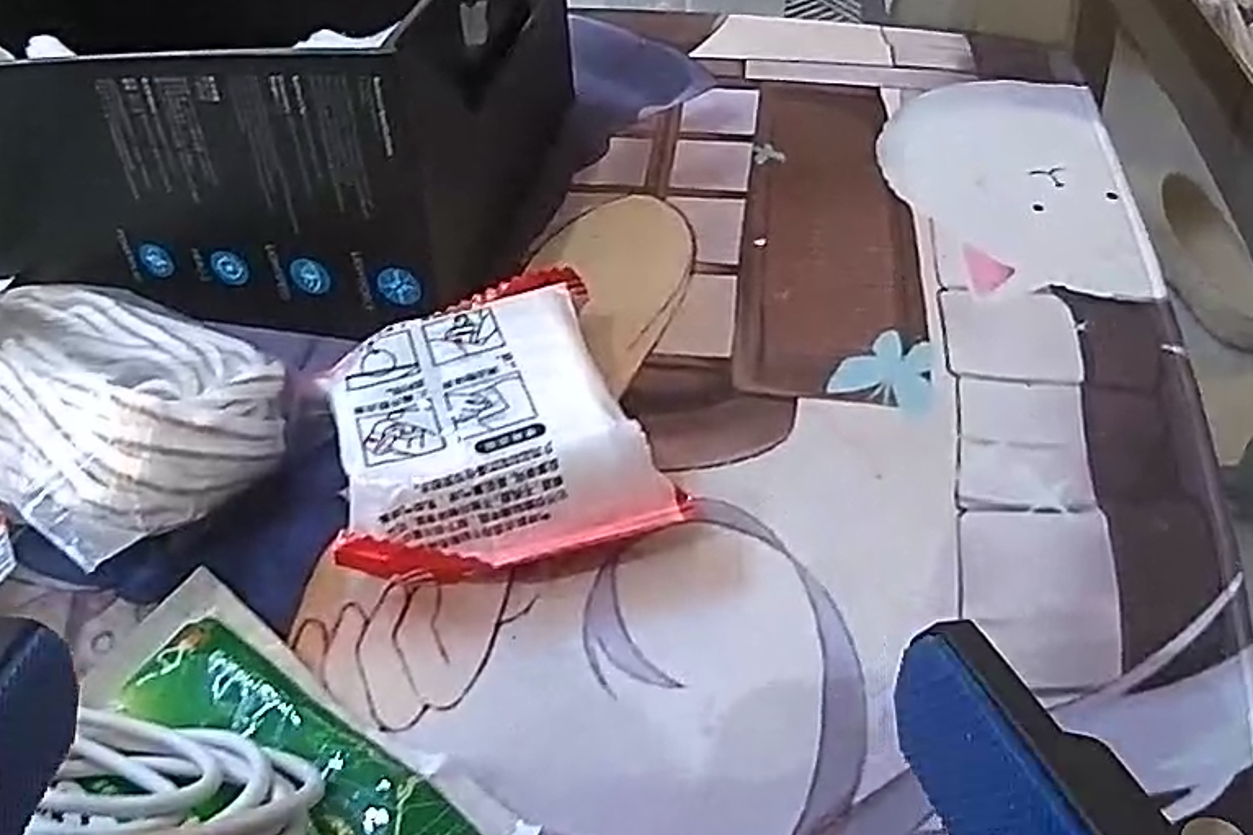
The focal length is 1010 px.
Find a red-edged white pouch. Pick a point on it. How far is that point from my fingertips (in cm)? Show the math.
Where the fingertips would meet: at (497, 630), depth: about 12.9 cm
Red-edged white pouch: at (490, 448), depth: about 17.0 cm
Forward = object depth - fingertip depth = 17.0 - 12.9 = 4.1 cm
Right of the fingertips: about -0.1 cm
Down from the fingertips: about -2.0 cm
Straight-line distance = sqrt(forward^2 + right^2 + down^2) = sqrt(4.1^2 + (-0.1)^2 + (-2.0)^2) = 4.6 cm
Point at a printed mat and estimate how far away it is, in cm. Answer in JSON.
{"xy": [1013, 464], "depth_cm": 18.2}
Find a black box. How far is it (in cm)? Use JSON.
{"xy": [245, 138], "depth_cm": 20.0}
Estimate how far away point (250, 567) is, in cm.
18.8
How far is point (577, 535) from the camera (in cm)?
17.1
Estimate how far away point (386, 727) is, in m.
0.159
